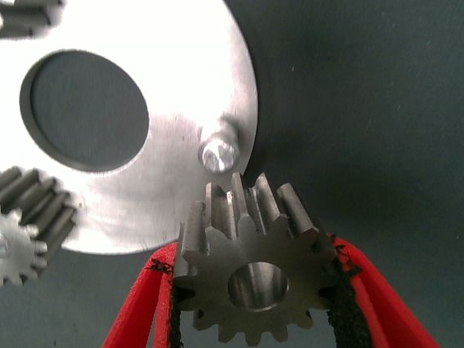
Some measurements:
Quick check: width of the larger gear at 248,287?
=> The breadth of the larger gear at 248,287 is about 3.9 cm.
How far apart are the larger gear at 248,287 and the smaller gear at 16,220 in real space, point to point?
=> In the real scene, the larger gear at 248,287 and the smaller gear at 16,220 are separated by 8.9 cm, point to point.
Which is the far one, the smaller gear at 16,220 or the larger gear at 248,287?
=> In this photo, of the smaller gear at 16,220 and the larger gear at 248,287, the more distant one is the smaller gear.
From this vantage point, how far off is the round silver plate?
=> The round silver plate sits 11.3 cm from the camera.
